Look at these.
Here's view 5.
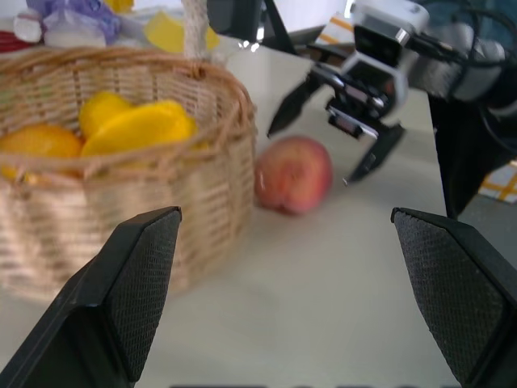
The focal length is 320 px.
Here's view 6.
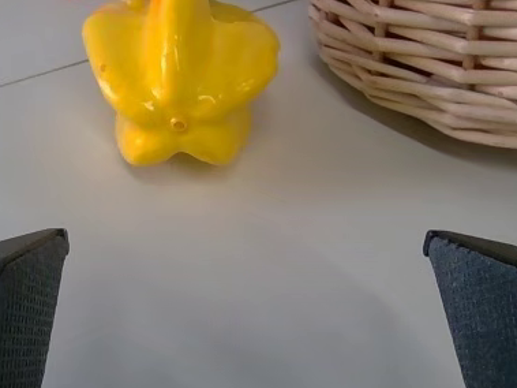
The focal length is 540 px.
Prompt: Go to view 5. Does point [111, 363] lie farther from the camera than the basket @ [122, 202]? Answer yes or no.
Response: No.

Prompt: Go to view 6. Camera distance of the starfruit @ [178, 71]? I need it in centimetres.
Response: 17.2 centimetres.

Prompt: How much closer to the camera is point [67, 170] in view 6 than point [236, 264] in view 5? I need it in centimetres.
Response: 4.2 centimetres.

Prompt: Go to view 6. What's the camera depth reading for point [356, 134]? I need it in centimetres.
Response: 21.9 centimetres.

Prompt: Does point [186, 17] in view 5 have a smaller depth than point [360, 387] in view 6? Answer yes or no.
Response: No.

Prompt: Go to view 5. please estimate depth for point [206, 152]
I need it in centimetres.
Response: 16.7 centimetres.

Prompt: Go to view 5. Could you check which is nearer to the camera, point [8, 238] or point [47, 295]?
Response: Point [8, 238].

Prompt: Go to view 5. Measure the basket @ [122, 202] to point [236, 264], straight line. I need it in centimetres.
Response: 10.9 centimetres.

